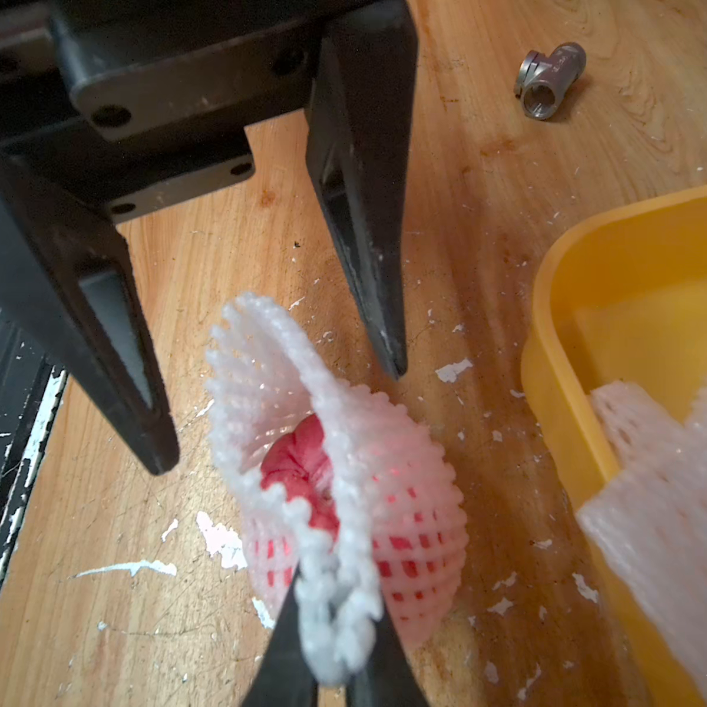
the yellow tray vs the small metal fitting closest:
the yellow tray
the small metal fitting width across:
4.0 cm
